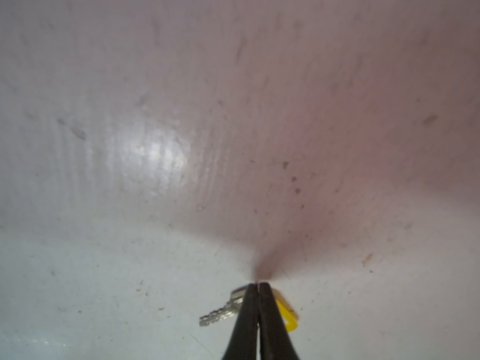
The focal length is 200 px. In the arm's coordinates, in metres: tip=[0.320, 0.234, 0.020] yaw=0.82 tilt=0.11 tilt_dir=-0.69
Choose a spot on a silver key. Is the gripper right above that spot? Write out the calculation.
Silver key: at (219, 313)
Going straight down, the gripper lands at: (252, 278)
Gap right in the image ~ -0.020 m
Gap up in the image ~ -0.034 m
Image right, in the arm's axes = (cos(yaw), sin(yaw)) = (cos(0.82), sin(0.82)) = (0.682, 0.731)
Image up, in the arm's axes = (-sin(yaw), cos(yaw)) = (-0.731, 0.682)
Move = gap right * image right + gap up * image up = -0.020 * (0.682, 0.731) + (-0.034) * (-0.731, 0.682) = (0.011, -0.038) m
Goal = tip + move = (0.320, 0.234) + (0.011, -0.038) = (0.331, 0.196) m
Length of the move = sqrt(0.011**2 + (-0.038)**2) = 0.040 m
Lined up (within 0.02 m)? 0.040 >= 0.02, so no
